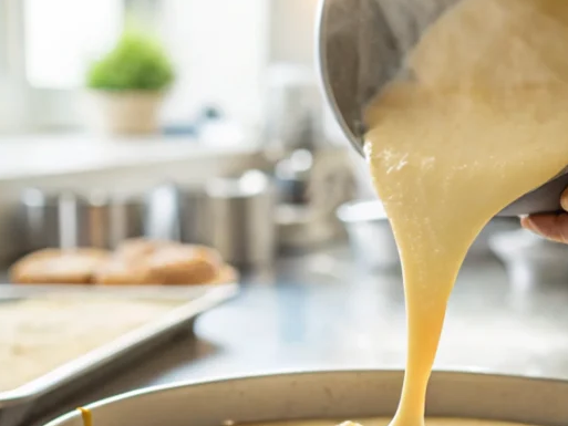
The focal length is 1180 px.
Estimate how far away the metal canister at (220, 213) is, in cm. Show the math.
Endpoints: (247, 171), (247, 270)
Physical size ≈ 22.6 cm
Size in the image = 270 - 171 = 99 px
Distance from the camera = focal length × physical size / size in the image = 1180 × 22.6 / 99 = 269.4 cm
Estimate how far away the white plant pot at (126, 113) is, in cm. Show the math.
Endpoints: (88, 93), (164, 95)
Physical size ≈ 25.4 cm
Size in the image = √((164 - 88)² + (95 - 93)²) = 76 px
Distance from the camera = focal length × physical size / size in the image = 1180 × 25.4 / 76 = 394.4 cm
